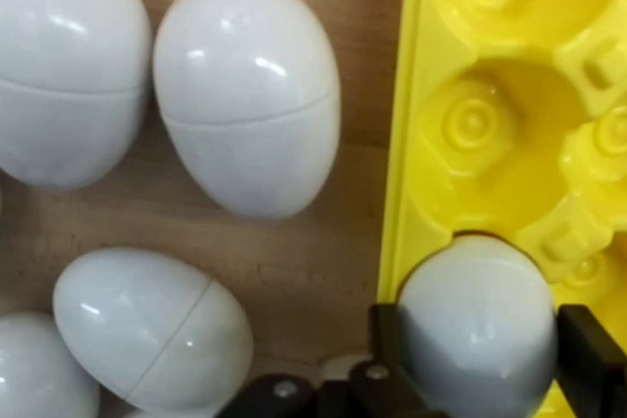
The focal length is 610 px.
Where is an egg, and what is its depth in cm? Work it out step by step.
Location: (245, 63)
Edge pixels: (158, 99), (339, 99)
Span in pixels = 339 − 158 = 181 px
True span ≈ 4.4 cm
Depth = focal length × true span / span in pixels = 610 × 4.4 / 181 = 14.8 cm
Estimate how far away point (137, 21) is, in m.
0.145
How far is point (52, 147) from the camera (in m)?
0.146
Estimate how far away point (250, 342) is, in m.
0.193
